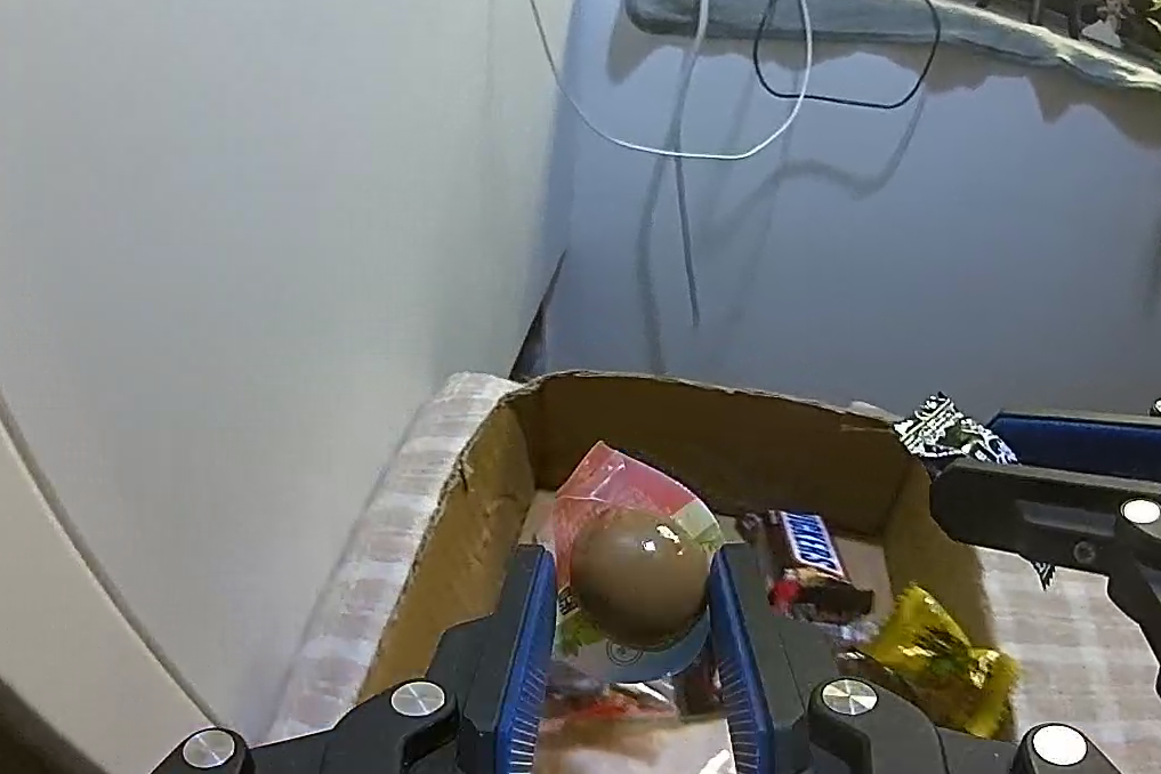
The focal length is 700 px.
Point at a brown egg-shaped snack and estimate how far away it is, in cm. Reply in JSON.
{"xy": [636, 571], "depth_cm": 11.1}
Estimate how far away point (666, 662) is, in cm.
11.7
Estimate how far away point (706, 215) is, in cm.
70.1
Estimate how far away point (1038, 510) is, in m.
0.113
